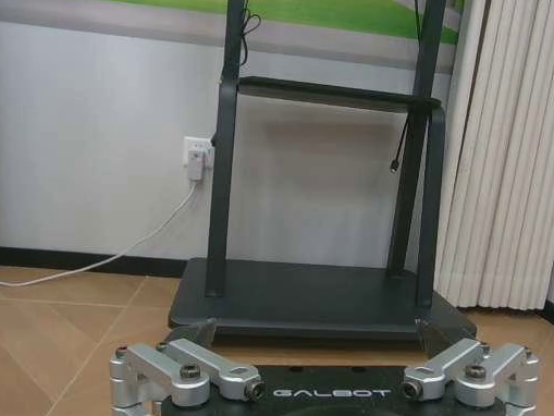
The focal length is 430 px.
Question: How far into the scene is the spot at pixel (431, 251), counting from the camera? (in cm) No need to be exact. Return JSON.
Answer: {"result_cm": 104}

Question: Can you tell how much farther the camera is from the spot at pixel (320, 264) than from the spot at pixel (44, 303)? (in cm) No need to be exact. Return JSON.
Answer: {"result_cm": 27}

Question: how far away is the spot at pixel (518, 132) from the camera in this shot
(in cm) No need to be exact. Return JSON.
Answer: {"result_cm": 115}

Question: Next: the spot at pixel (47, 0) or the spot at pixel (73, 410), which is closer to the camera? Return JSON.
Answer: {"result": "spot at pixel (73, 410)"}

Question: depth of the spot at pixel (36, 98)
(in cm) No need to be exact. Return JSON.
Answer: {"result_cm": 123}

Question: what is distance between the spot at pixel (47, 0) and the spot at pixel (36, 98)
(in cm) No need to be exact. Return JSON.
Answer: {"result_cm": 26}

Question: Distance of the spot at pixel (518, 132) relative to the spot at pixel (320, 264)? (in cm) No need to be exact. Return JSON.
Answer: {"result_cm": 68}

Question: Taking depth into account, what's the distance between the spot at pixel (431, 251) and the spot at pixel (44, 303)? (in cm) No need to be exact. Return JSON.
Answer: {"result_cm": 98}

